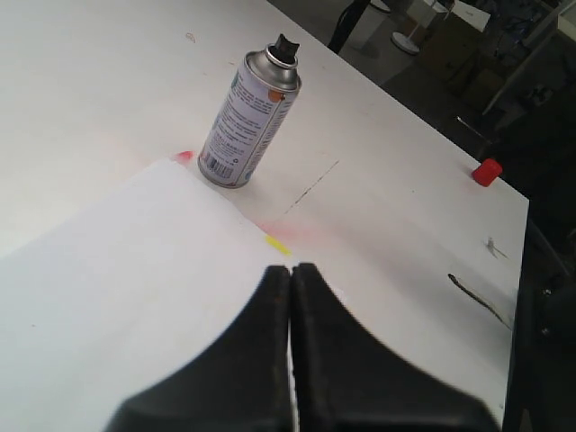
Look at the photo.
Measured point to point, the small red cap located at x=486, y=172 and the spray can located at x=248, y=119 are 0.499 m apart.
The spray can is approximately 0.056 m in width.
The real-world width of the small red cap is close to 0.046 m.
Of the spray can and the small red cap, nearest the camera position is the spray can.
